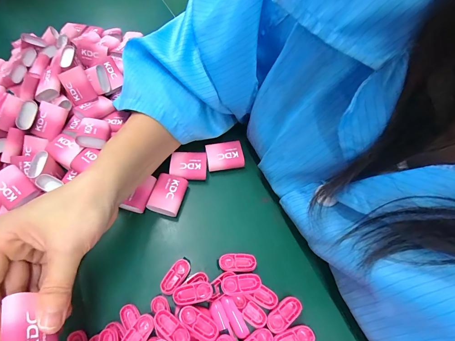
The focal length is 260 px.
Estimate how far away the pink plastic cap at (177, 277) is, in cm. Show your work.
Edge pixels: (188, 260), (162, 293)
Actual size ≈ 3.9 cm
Size in the image = √((188 - 162)² + (293 - 260)²) = 42 px
Depth = focal length × actual size / size in the image = 260 × 3.9 / 42 = 24.1 cm
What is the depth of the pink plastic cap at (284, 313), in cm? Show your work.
Edge pixels: (298, 300), (269, 330)
Actual size ≈ 3.6 cm
Size in the image = √((298 - 269)² + (330 - 300)²) = 42 px
Depth = focal length × actual size / size in the image = 260 × 3.6 / 42 = 22.3 cm
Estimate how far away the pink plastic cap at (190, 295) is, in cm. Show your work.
Edge pixels: (172, 296), (213, 291)
Actual size ≈ 3.5 cm
Size in the image = √((213 - 172)² + (296 - 291)²) = 41 px
Depth = focal length × actual size / size in the image = 260 × 3.5 / 41 = 22.2 cm
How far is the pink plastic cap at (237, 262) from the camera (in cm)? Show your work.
Edge pixels: (218, 262), (256, 262)
Actual size ≈ 3.6 cm
Size in the image = 256 - 218 = 38 px
Depth = focal length × actual size / size in the image = 260 × 3.6 / 38 = 24.6 cm
